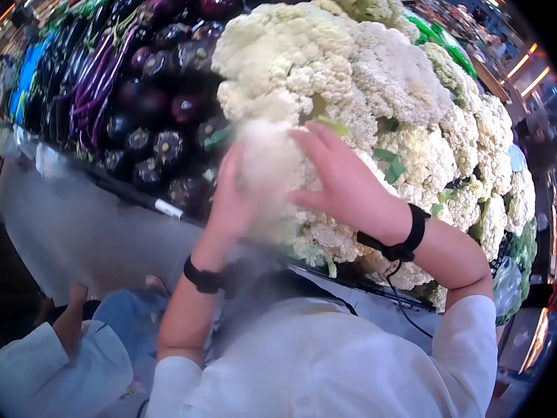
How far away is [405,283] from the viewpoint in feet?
1.211

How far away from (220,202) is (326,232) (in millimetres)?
197

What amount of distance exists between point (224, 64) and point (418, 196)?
439 mm

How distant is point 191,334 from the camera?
270 millimetres

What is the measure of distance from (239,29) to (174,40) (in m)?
0.271

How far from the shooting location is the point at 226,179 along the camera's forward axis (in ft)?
0.964

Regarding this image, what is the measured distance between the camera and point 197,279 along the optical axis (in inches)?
10.71

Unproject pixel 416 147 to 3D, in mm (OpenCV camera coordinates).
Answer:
(289, -124, 362)

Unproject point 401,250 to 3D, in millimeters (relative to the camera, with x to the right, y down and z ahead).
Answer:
(144, 47, 216)

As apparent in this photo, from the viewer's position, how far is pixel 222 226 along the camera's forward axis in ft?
0.940

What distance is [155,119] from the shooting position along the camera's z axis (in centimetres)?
42.1

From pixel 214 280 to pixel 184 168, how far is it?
1.004 ft

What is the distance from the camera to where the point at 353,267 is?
0.511 metres

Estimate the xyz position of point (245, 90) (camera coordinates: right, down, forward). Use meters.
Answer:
(-0.046, -0.181, 0.287)

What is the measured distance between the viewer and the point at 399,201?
214 mm

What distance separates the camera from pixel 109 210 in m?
0.997

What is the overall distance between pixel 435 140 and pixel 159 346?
25.86 inches
